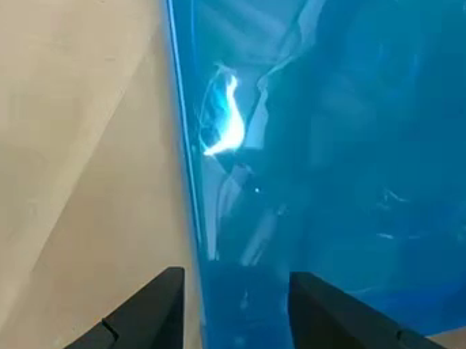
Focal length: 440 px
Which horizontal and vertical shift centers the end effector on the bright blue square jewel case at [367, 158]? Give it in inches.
1.7 inches right and 0.9 inches up
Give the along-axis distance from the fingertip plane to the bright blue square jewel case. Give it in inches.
1.9 inches
